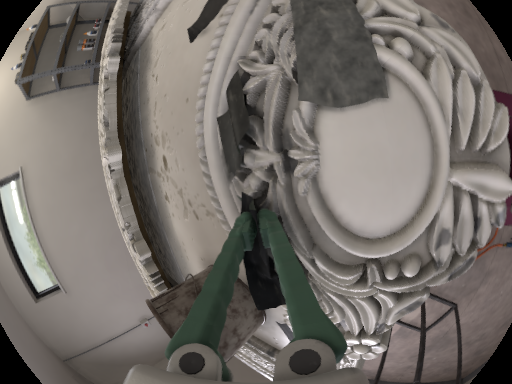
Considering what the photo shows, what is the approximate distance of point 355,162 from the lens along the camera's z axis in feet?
0.374

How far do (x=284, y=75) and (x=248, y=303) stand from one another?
33.9 cm

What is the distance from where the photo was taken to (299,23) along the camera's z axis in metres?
0.095

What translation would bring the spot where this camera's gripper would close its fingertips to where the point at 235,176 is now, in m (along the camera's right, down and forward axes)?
(-0.025, -0.049, 0.028)

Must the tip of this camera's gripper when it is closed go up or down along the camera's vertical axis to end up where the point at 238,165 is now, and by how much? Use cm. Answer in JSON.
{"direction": "up", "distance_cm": 5.9}

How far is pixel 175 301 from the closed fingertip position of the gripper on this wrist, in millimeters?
214

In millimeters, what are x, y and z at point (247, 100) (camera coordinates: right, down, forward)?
(-9, -92, 158)

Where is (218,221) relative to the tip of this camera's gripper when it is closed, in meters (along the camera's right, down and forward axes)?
(-0.065, 0.019, 0.114)

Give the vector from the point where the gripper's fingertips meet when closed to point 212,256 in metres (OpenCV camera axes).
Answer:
(-0.093, 0.106, 0.171)

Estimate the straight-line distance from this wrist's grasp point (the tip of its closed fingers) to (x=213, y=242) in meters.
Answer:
0.183

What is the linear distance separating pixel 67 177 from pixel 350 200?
214.3 centimetres

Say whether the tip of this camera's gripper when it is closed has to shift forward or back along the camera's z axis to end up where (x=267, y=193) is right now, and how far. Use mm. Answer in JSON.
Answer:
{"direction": "forward", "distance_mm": 19}

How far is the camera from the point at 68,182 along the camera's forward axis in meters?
0.992

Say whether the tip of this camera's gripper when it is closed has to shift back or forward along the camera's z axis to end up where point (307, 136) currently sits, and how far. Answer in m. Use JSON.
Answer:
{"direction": "back", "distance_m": 0.039}

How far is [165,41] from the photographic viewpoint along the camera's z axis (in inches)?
10.22

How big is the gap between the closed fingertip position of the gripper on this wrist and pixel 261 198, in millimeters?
36

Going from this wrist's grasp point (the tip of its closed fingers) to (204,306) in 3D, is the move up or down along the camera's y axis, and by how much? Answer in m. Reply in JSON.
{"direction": "down", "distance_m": 0.020}

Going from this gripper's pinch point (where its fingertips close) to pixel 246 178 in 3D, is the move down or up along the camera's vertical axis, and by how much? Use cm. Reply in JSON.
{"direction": "up", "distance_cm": 4.6}

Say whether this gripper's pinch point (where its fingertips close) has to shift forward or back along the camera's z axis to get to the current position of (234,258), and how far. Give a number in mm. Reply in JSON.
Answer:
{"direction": "back", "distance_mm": 68}

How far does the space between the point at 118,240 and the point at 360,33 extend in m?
2.206
